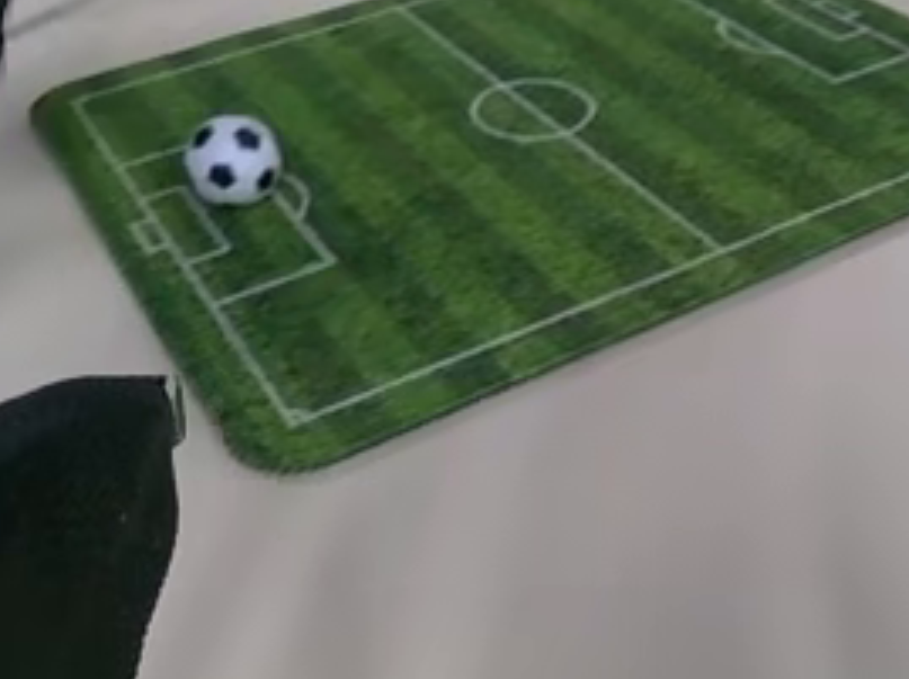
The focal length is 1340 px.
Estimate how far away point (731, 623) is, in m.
0.22
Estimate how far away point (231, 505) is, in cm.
24.8
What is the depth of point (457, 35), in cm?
40.7
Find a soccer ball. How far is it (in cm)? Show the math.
Pixel: (231, 150)
Endpoints: (187, 160), (278, 160)
Size in pixels = 278 - 187 = 91 px
True size ≈ 2.2 cm
Distance from the camera = focal length * true size / size in pixels = 1340 * 2.2 / 91 = 32.4 cm
